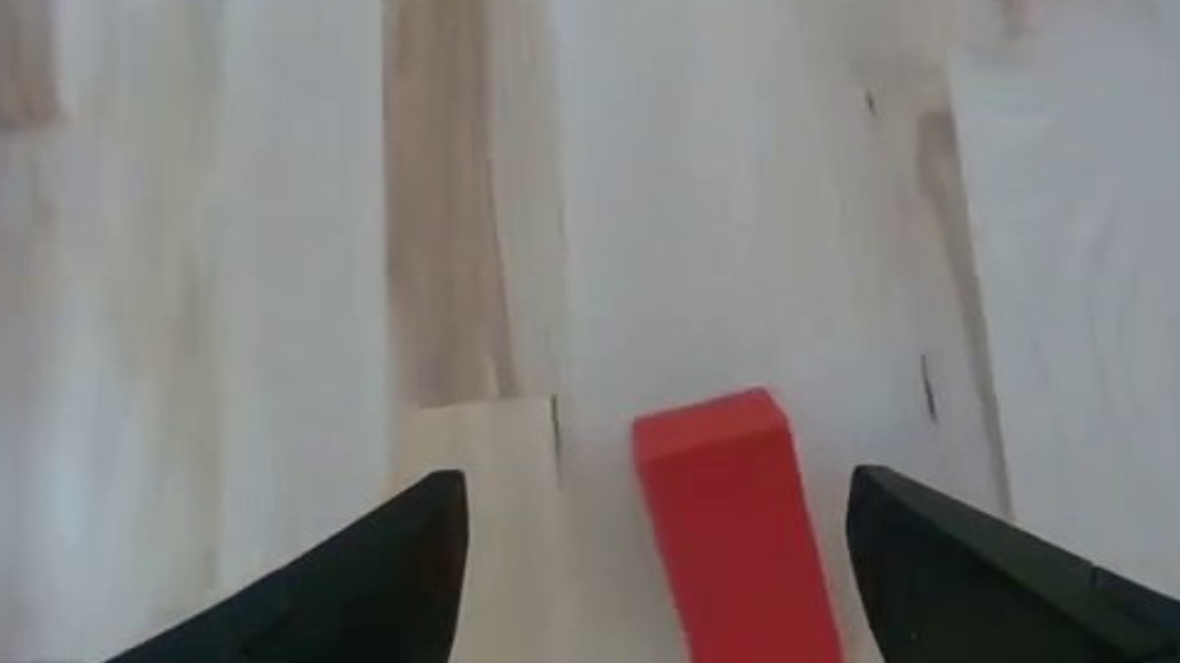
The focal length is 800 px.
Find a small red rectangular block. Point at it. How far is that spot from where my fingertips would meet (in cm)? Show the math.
Where the fingertips would meet: at (662, 505), depth ≈ 10.9 cm
Small red rectangular block: at (740, 554), depth ≈ 14.2 cm
Ahead = object depth − fingertip depth = 14.2 − 10.9 = 3.3 cm
Right of the fingertips ≈ 1.7 cm
Down from the fingertips ≈ 1.4 cm
Distance = √(ahead² + right² + down²) = √(3.3² + 1.7² + 1.4²) = 4.0 cm
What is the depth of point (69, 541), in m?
0.188
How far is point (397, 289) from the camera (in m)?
0.183
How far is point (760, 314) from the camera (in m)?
0.167
